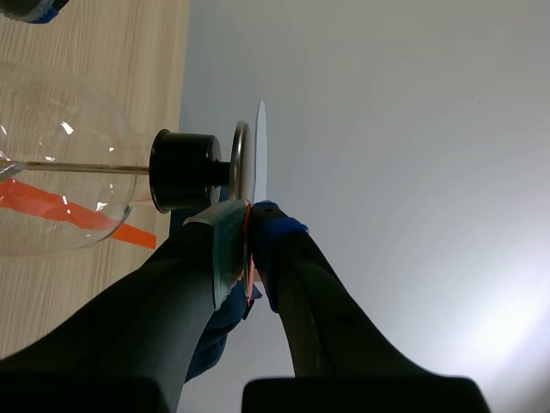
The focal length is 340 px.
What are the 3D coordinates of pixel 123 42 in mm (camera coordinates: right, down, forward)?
(-175, -180, 370)

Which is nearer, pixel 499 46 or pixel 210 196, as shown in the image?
pixel 210 196

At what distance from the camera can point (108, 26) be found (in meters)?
0.336

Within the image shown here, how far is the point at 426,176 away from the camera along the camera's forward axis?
1.016m

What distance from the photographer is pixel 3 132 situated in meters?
0.208

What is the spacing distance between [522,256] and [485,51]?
0.745 m

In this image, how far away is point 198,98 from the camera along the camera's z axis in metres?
0.888

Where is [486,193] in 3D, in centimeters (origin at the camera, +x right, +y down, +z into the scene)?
(64.8, -3.6, 104.5)

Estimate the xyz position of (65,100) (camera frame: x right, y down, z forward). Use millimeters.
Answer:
(-174, -84, 269)

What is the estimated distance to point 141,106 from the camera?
426 mm

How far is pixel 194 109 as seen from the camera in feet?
2.963

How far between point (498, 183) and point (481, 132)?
0.628 ft

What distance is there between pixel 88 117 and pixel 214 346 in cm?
50.6

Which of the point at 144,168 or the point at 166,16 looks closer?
the point at 144,168

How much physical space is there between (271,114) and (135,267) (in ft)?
2.013

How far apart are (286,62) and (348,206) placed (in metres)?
0.473

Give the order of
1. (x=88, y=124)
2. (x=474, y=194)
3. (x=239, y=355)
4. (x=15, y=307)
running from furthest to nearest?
(x=239, y=355) → (x=474, y=194) → (x=88, y=124) → (x=15, y=307)

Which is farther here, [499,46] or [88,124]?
[499,46]

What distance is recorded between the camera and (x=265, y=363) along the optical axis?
5.073ft

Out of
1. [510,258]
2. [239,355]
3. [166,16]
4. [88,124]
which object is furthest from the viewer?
[239,355]

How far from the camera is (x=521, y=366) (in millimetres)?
1544

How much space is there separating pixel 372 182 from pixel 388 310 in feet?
1.977

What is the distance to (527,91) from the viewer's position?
89.6 cm
